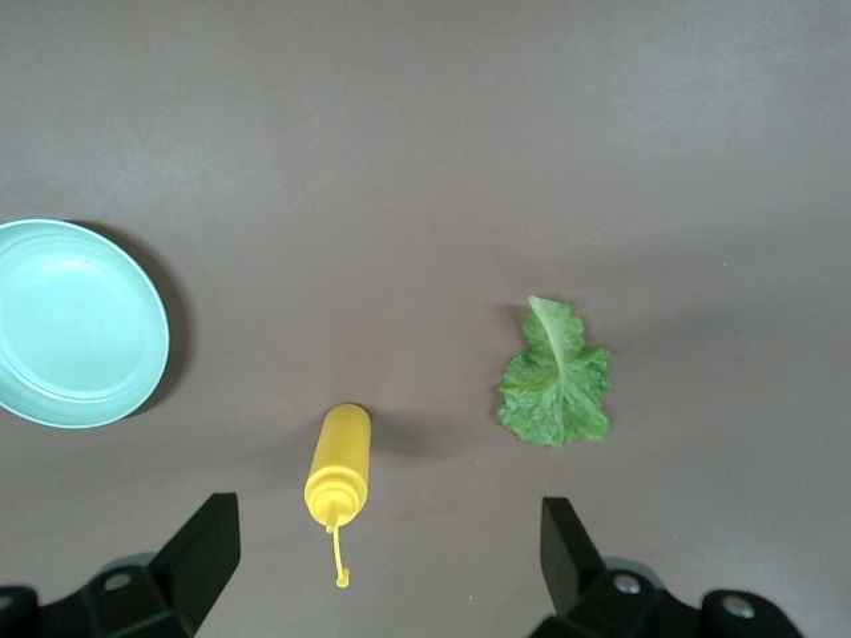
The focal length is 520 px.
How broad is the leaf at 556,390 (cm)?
My estimate is 10.8 cm.

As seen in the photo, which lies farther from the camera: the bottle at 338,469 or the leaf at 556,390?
The leaf is farther.

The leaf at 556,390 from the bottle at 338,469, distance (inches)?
It comes to 8.9 in.

